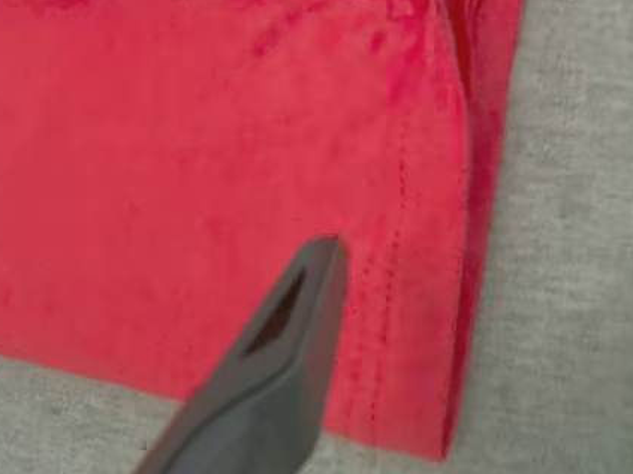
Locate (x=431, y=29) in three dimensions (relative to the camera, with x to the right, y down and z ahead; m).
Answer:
(0.023, -0.042, 0.144)

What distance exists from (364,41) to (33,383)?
106mm

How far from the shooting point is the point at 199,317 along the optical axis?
162mm

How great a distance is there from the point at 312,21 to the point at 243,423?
99mm

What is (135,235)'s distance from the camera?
171mm

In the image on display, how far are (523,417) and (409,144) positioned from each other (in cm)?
5.8

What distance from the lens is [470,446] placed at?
139 mm

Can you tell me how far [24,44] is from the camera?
18.8 cm

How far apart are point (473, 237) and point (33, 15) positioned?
0.391ft

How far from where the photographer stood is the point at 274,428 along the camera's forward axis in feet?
0.28

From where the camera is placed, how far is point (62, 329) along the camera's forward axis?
177 mm

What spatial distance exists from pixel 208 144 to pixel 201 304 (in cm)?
3.4

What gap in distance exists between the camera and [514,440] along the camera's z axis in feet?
0.45

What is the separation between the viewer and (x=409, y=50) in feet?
0.48

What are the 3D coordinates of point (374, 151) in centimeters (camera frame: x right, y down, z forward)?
(1.2, -1.7, 14.9)

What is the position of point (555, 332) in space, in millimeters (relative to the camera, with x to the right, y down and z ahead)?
(45, 18, 134)

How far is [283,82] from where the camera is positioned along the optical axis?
0.16 metres

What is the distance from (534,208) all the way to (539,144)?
0.042 feet
